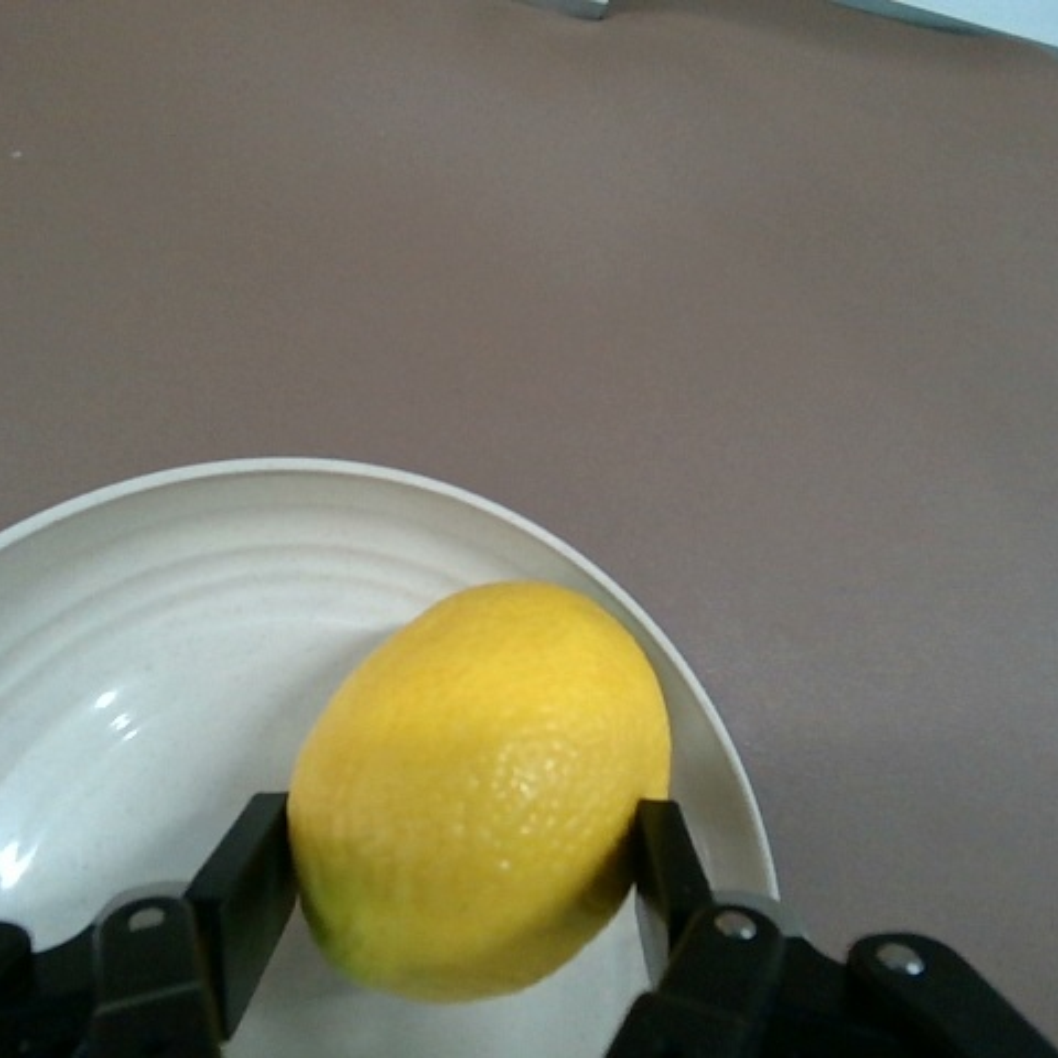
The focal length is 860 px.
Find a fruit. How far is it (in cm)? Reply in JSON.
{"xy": [479, 787], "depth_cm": 13.1}
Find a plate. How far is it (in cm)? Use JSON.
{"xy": [71, 660], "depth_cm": 16.5}
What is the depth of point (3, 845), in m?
0.155
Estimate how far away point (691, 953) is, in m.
0.107
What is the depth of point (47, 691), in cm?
16.3
